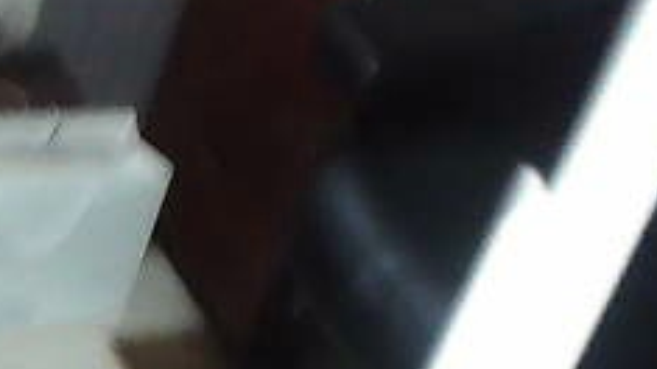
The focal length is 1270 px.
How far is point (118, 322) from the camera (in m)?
1.719
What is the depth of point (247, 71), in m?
1.566
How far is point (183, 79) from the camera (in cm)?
167.9
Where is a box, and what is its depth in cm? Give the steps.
Location: (26, 208)
Opposite edges: (19, 114), (23, 326)
Size in pixels = √((23 − 19)² + (326 − 114)²) = 212 px
True size ≈ 27.1 cm
Depth = focal length × true size ÷ size in pixels = 1270 × 27.1 ÷ 212 = 162.3 cm
